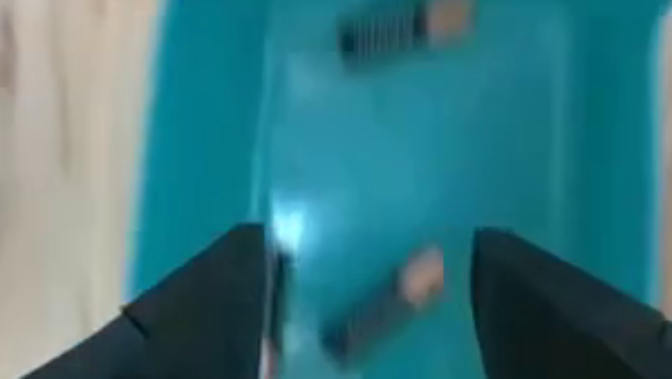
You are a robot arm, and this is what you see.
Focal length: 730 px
Which one is more in the foreground, the spot at pixel (509,308) or the spot at pixel (523,135)?
Answer:
the spot at pixel (509,308)
The spot at pixel (281,167) is how far from the camera?
Answer:
266mm
What depth would a depth sensor at the camera report for the spot at pixel (478,52)?
Answer:
266mm
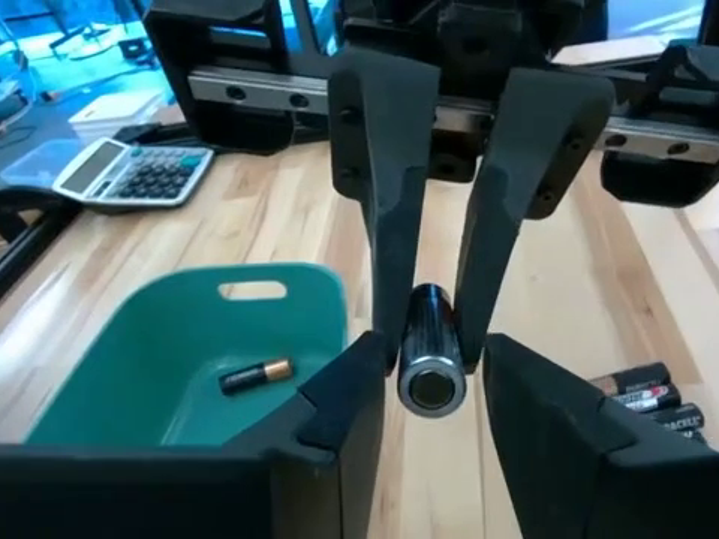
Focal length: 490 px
Which one is more in the foreground, the spot at pixel (38,122) or the spot at pixel (292,90)?
Answer:
the spot at pixel (292,90)
The spot at pixel (611,274) is how far from the camera?
Answer:
345mm
What depth would a depth sensor at the camera report for the spot at pixel (450,24)?
Answer:
134mm
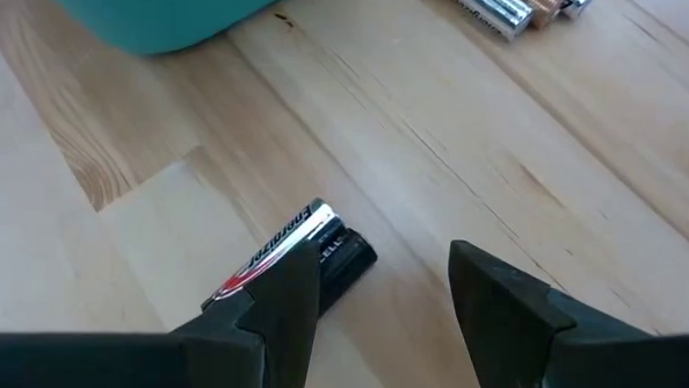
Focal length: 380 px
Which one is more in the foreground, the spot at pixel (44,41) or the spot at pixel (334,192)?
Answer:
the spot at pixel (334,192)
The spot at pixel (615,285) is how far from the camera?
Answer:
121mm
What depth would a depth sensor at the camera report for the spot at pixel (124,321)?
Answer:
121mm
